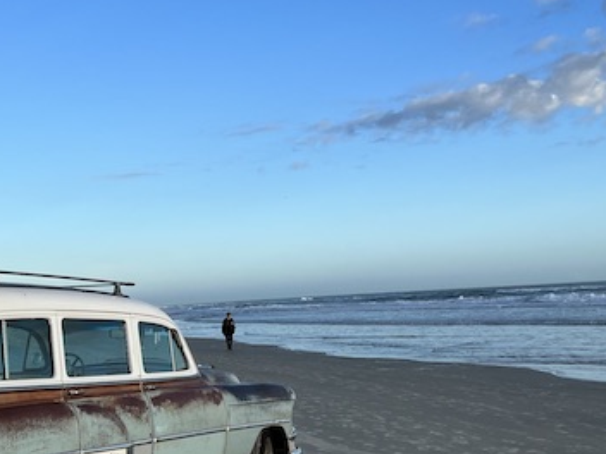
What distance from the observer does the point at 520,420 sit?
50.8ft

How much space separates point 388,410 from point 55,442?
36.6 feet

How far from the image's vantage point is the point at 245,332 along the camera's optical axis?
63598 millimetres

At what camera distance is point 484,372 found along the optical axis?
2456cm

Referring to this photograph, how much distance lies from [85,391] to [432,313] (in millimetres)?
70307

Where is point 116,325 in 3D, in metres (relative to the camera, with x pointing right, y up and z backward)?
(-1.36, -0.71, -7.56)

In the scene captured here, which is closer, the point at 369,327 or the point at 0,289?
the point at 0,289

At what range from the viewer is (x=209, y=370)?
365 inches

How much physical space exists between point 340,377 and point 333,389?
3.18 meters

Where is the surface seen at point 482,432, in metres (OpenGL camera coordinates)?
(2.36, -2.69, -14.05)

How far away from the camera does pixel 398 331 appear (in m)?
51.8

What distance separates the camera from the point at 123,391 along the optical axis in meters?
7.29

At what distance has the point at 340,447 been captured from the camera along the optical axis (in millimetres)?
12668

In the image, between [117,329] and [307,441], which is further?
[307,441]

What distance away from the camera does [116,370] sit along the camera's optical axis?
736cm

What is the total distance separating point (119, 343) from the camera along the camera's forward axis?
296 inches

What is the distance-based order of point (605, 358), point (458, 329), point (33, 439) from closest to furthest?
point (33, 439)
point (605, 358)
point (458, 329)

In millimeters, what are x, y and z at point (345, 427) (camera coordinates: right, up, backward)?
(579, -2785, -14813)

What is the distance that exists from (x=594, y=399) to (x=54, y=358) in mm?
13490

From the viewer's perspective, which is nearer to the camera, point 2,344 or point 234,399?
point 2,344

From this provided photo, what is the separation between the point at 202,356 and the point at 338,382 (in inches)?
533

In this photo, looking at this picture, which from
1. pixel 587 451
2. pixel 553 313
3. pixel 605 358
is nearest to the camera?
pixel 587 451

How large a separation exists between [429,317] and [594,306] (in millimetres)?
11155
